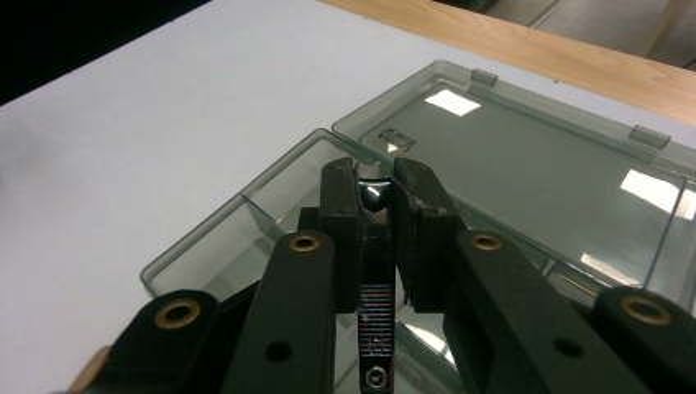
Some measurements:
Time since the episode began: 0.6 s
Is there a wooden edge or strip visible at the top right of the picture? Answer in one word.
Yes
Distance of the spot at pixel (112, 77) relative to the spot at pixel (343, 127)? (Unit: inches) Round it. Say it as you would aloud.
ten inches
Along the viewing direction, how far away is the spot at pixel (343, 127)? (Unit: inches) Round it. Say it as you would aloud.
ten inches
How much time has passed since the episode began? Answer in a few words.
0.6 seconds
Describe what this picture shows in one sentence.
A black gripper holds a slim, shiny metal object over an open see-through plastic case with compartments, which sits on a white surface.
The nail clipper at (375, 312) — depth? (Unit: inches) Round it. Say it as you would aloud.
four inches
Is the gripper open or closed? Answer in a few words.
Mostly closed, around an object
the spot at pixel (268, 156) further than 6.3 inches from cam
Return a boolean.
true
